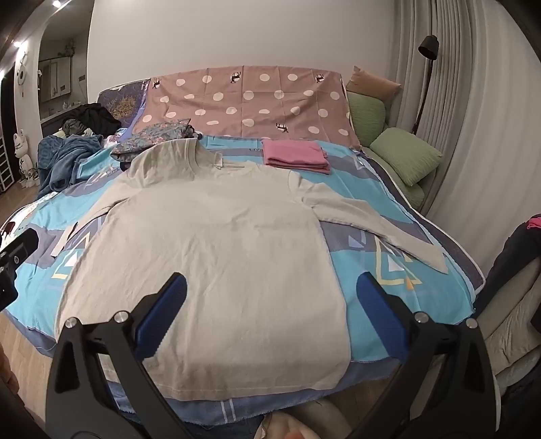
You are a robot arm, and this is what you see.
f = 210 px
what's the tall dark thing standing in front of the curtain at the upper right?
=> a lamp
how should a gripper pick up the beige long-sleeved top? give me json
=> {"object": "beige long-sleeved top", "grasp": "pinch the fabric at both shoulders", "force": "gentle", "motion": "lift slowly straight up", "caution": "don't catch the sheet underneath"}
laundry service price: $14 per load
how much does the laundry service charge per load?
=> it charges $14 per load.
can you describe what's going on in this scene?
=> it's a bedroom seen from a gripper camera, with black gripper fingers along the bottom. a light beige long-sleeved top is spread flat in the middle, with more fabric and clothes lying around it. there are pale curtains and a dark lamp on the right, and a mirror or opening on the left.
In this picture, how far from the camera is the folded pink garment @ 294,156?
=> Roughly 0.603 m.
